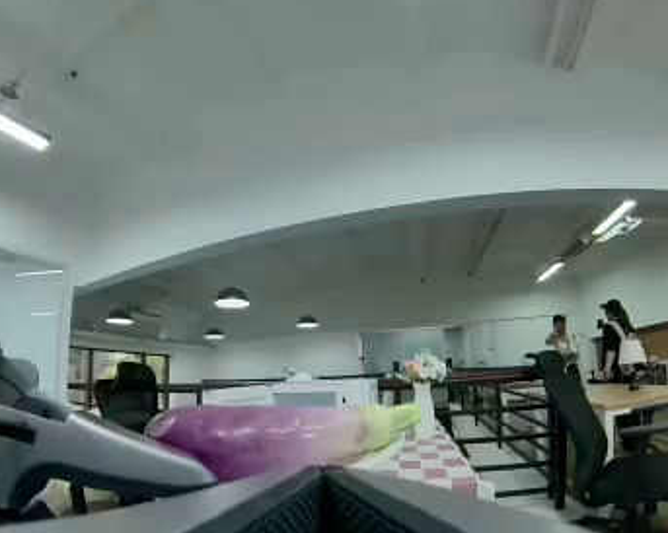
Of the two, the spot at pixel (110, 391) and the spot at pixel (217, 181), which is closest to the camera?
The spot at pixel (110, 391).
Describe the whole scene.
A long purple vegetable with a pale green end lies close to the camera, in front of dark and grey gripper parts. Behind it is a white-walled indoor space with a pink and white checked surface, a vase of flowers, black railings and office chairs. People are standing near a table on the right, and lights hang from the ceiling.
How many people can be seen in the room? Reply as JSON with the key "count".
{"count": 2}
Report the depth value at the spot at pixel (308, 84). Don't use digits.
Eight feet.
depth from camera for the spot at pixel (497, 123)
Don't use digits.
Seven feet.
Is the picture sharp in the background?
No, the background looks soft and somewhat blurry.
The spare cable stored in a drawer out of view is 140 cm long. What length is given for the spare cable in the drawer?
140 cm
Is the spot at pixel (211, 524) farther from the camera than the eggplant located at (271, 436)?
No.
